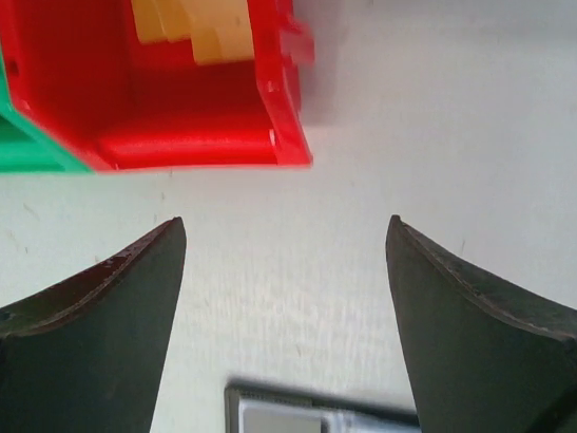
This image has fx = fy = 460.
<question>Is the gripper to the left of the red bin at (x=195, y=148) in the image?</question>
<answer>no</answer>
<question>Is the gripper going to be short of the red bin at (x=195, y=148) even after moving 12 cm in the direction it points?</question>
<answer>no</answer>
